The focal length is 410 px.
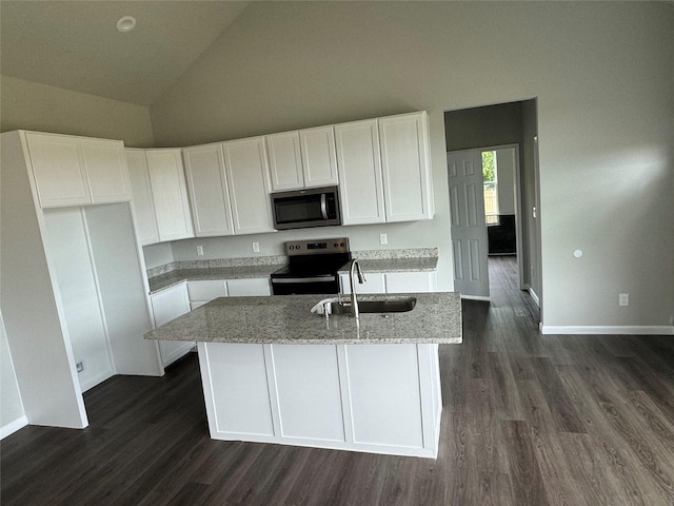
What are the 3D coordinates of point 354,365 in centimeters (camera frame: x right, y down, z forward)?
(10, 65, 238)

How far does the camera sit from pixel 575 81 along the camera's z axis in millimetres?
3615

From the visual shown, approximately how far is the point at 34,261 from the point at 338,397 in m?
2.40

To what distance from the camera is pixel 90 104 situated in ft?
13.1

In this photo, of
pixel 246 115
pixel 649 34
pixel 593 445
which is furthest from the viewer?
pixel 246 115

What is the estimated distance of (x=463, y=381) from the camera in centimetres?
326

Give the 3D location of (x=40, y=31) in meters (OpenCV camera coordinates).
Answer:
(-2.22, -1.66, 3.07)

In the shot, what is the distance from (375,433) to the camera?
2.43 meters

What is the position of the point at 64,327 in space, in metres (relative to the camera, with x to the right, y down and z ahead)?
(-2.02, 0.55, 3.04)

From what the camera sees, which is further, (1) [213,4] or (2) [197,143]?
(2) [197,143]

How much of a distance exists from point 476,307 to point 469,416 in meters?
2.66

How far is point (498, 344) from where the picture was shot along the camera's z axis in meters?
3.93

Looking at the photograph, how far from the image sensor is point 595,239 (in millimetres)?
3781

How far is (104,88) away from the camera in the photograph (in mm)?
4051

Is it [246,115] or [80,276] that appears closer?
[80,276]

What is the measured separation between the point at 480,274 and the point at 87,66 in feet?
16.3

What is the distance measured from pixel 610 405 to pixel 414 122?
8.61ft

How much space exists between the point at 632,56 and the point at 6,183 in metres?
5.04

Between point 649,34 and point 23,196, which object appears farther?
point 649,34

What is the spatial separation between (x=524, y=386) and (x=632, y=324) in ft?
5.18

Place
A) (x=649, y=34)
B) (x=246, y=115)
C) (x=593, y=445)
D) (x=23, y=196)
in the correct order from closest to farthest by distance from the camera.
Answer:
(x=593, y=445), (x=23, y=196), (x=649, y=34), (x=246, y=115)

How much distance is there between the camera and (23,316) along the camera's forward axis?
3082mm

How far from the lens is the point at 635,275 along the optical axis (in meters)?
3.75
